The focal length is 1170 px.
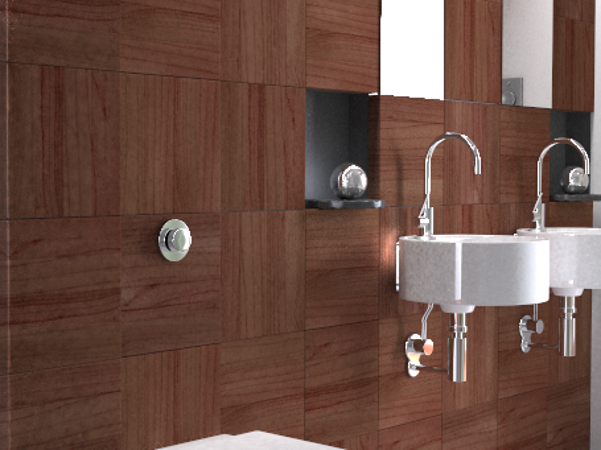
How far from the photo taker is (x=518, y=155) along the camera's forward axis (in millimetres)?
1580

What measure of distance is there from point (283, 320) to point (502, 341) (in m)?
0.40

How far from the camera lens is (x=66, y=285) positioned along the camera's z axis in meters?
2.24

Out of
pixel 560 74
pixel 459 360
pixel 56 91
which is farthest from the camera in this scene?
pixel 56 91

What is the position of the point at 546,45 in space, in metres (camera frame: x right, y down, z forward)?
(0.32, -0.24, 1.55)

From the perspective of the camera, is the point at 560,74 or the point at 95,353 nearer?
the point at 560,74

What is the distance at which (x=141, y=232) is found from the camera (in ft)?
6.87

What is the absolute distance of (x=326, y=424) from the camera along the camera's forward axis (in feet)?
5.97

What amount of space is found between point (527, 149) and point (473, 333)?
0.27 meters

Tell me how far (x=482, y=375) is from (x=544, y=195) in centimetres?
27

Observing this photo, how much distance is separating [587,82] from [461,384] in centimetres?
45

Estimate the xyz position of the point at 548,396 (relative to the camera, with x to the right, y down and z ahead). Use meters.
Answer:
(0.33, 0.23, 1.56)

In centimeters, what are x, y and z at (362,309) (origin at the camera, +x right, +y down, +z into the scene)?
(9, 13, 177)

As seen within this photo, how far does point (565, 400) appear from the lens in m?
1.55

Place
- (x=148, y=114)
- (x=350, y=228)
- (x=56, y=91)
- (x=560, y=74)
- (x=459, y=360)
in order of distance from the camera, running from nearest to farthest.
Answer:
(x=560, y=74) → (x=459, y=360) → (x=350, y=228) → (x=148, y=114) → (x=56, y=91)

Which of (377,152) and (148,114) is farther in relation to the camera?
(148,114)

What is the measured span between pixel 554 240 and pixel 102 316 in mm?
952

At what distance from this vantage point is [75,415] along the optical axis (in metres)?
2.24

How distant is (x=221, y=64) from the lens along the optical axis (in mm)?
1949

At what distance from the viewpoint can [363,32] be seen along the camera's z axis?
1748 millimetres

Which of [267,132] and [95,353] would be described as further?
[95,353]

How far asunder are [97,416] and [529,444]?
3.02 feet

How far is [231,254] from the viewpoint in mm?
1946
